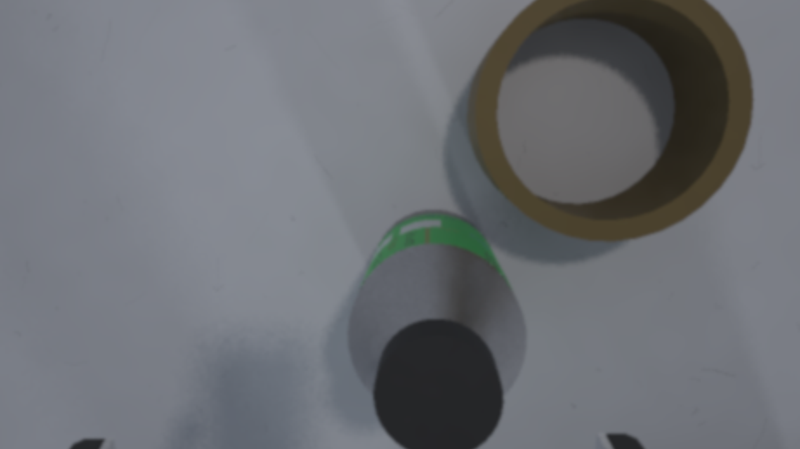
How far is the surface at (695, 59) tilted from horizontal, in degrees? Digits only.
90
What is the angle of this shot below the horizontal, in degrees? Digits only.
81
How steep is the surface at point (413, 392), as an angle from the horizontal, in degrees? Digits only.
0
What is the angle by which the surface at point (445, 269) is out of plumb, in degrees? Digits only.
26
